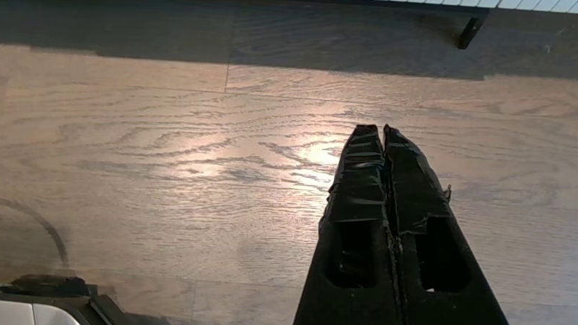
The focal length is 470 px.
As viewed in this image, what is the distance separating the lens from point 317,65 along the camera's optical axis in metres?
0.675

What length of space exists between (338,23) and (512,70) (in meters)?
0.261

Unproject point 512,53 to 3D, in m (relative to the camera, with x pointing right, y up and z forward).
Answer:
(0.326, 0.159, 0.653)

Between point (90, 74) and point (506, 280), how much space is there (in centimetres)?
64.0

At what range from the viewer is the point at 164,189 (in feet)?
2.147

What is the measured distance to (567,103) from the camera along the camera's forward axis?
629 mm

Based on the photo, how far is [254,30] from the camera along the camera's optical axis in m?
0.695

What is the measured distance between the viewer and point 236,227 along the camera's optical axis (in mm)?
634

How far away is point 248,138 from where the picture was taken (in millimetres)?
660

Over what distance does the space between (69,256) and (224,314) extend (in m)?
0.220

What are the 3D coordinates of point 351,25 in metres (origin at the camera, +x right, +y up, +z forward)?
(0.093, 0.202, 0.685)

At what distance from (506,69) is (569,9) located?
12.7 centimetres

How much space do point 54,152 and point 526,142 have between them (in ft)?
2.144

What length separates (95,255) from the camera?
2.105ft

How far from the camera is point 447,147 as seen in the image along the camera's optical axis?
63.2 cm

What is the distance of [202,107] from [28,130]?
242 mm

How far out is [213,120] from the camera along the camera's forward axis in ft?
2.197

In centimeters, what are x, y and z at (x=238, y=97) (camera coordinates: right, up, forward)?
(-6.9, 9.2, 67.4)
